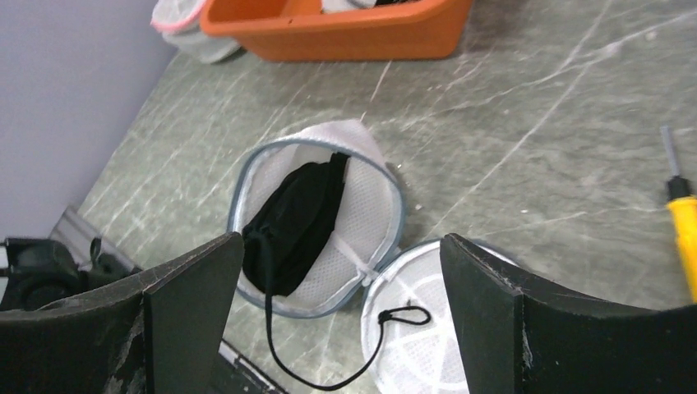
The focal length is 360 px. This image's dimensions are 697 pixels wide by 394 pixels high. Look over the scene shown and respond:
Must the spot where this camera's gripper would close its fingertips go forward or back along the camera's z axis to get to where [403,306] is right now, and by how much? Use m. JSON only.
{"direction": "forward", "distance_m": 0.162}

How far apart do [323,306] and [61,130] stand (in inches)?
24.07

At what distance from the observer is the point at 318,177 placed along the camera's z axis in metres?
0.33

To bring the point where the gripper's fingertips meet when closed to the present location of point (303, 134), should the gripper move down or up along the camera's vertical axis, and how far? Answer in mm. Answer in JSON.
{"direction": "up", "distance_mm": 71}

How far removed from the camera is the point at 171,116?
639 millimetres

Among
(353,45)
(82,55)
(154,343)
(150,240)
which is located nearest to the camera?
(154,343)

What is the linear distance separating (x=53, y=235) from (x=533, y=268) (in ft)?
2.63

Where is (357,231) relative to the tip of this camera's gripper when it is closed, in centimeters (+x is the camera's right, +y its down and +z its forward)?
(0.8, 1.5, 18.5)

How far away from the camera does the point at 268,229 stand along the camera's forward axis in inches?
10.82

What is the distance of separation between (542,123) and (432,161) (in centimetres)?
10.9

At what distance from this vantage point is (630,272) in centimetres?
26.9

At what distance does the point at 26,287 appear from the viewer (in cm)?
37.9

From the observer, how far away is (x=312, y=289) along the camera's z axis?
326mm

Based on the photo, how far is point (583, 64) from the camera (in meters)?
0.34

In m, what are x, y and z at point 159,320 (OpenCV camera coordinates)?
(-0.048, 0.030, 0.086)

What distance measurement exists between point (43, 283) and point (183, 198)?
19.4 centimetres

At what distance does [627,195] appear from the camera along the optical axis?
0.946 feet

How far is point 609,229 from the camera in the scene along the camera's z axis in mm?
286

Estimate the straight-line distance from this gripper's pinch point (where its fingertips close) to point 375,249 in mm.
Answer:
196

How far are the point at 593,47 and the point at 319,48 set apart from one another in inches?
12.06

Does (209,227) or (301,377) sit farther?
(209,227)

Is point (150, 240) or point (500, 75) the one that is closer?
point (500, 75)

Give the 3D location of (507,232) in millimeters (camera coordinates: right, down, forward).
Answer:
(137, 33, 319)

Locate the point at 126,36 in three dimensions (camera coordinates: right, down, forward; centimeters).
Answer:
(-42.9, -29.9, 66.3)

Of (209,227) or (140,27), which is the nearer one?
(209,227)

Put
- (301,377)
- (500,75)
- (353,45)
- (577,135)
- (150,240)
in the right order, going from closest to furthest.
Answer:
(577,135), (301,377), (500,75), (353,45), (150,240)

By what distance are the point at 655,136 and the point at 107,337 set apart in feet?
1.26
